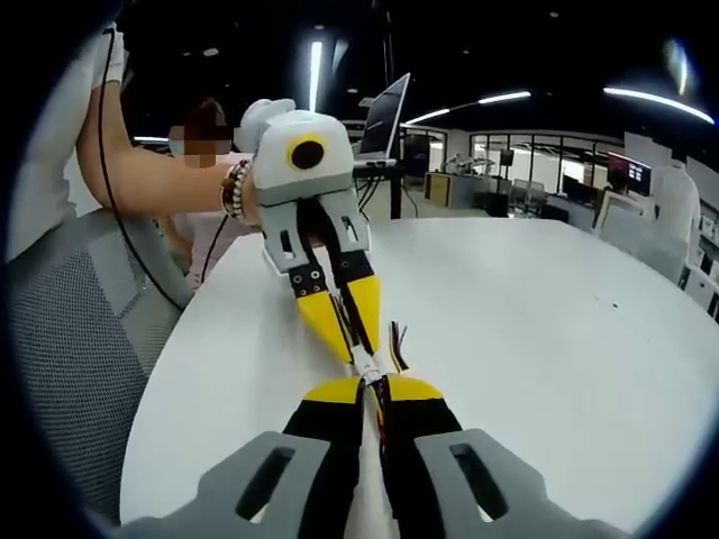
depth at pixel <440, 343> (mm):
198
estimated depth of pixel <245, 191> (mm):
196
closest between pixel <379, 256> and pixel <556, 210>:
pixel <379, 256>
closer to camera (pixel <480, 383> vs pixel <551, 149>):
pixel <480, 383>
